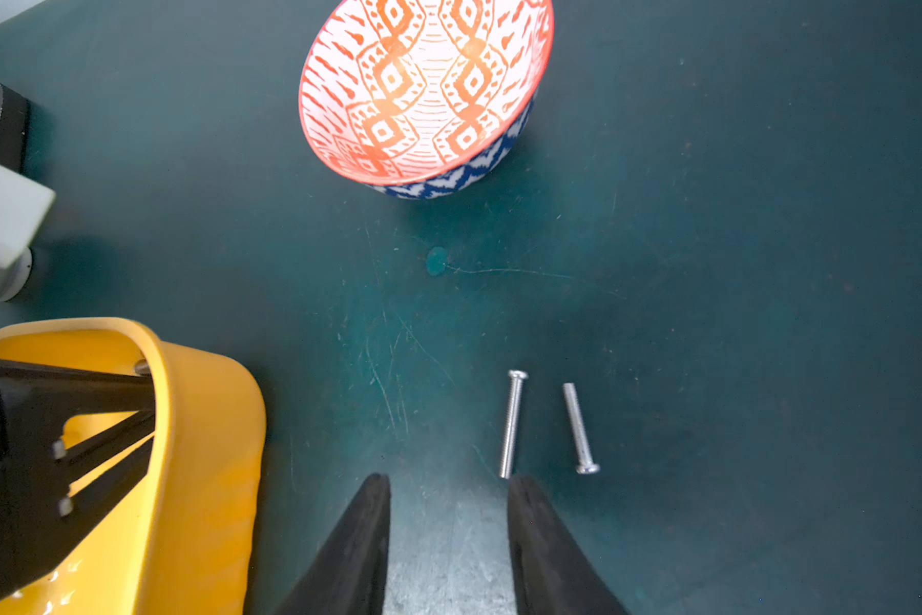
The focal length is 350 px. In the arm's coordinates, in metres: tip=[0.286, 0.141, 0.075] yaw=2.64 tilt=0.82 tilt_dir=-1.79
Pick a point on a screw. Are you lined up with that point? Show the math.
Screw: at (585, 468)
Where the gripper would land if it went straight down: (481, 469)
Offset right in the picture: about 0.044 m
Offset up in the picture: about 0.003 m
Picture right, in the arm's axes = (cos(yaw), sin(yaw)) = (cos(2.64), sin(2.64)) = (-0.877, 0.481)
Picture up, in the arm's axes = (-sin(yaw), cos(yaw)) = (-0.481, -0.877)
Move = offset right * picture right + offset up * picture up = 0.044 * (-0.877, 0.481) + 0.003 * (-0.481, -0.877) = (-0.040, 0.019) m
Target = tip + move = (0.286, 0.141) + (-0.040, 0.019) = (0.246, 0.160) m
Length of the move = sqrt((-0.040)^2 + 0.019^2) = 0.044 m
Lined up (within 0.02 m)? 0.044 >= 0.02, so no
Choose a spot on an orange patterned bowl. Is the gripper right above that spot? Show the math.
Orange patterned bowl: at (421, 78)
Where the gripper would land if it went straight down: (481, 469)
Offset right in the picture: about -0.024 m
Offset up in the picture: about 0.196 m
Picture right, in the arm's axes = (cos(yaw), sin(yaw)) = (cos(2.64), sin(2.64)) = (-0.877, 0.481)
Picture up, in the arm's axes = (-sin(yaw), cos(yaw)) = (-0.481, -0.877)
Move = offset right * picture right + offset up * picture up = -0.024 * (-0.877, 0.481) + 0.196 * (-0.481, -0.877) = (-0.073, -0.183) m
Target = tip + move = (0.286, 0.141) + (-0.073, -0.183) = (0.213, -0.042) m
Length of the move = sqrt((-0.073)^2 + (-0.183)^2) = 0.197 m
Lined up (within 0.02 m)? 0.197 >= 0.02, so no
